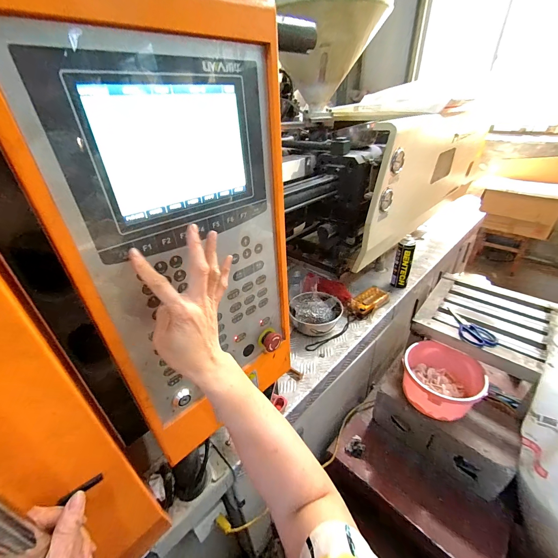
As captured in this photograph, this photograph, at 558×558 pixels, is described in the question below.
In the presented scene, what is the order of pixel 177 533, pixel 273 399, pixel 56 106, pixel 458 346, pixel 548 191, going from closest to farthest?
pixel 56 106 < pixel 177 533 < pixel 273 399 < pixel 458 346 < pixel 548 191

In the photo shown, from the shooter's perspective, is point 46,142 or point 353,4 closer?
point 46,142

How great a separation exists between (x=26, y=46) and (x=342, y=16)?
0.886 meters

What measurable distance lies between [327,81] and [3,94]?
974mm

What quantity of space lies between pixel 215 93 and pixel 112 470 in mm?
459

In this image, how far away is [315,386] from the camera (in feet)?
2.510

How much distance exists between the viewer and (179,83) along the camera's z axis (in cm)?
28.0

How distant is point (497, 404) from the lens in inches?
39.46

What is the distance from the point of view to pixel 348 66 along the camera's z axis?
36.27 inches

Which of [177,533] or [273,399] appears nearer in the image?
[177,533]

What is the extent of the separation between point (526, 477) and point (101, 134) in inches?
44.83

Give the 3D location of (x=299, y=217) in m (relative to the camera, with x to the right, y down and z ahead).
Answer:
(0.085, -0.262, 1.170)

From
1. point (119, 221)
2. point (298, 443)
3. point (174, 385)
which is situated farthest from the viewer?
point (174, 385)

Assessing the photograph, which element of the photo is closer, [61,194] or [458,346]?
[61,194]

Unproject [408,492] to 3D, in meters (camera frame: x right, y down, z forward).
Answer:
(0.404, 0.669, 0.863)

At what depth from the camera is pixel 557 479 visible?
2.170ft

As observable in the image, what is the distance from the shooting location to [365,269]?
122.8 cm

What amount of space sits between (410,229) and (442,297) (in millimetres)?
297

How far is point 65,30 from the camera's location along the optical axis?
21.1 centimetres

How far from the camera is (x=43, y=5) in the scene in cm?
19.9

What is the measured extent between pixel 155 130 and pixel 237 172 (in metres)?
0.108

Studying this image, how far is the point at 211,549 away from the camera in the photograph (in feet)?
3.051

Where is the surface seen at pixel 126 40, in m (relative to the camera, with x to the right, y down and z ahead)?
(-0.132, -0.207, 0.239)
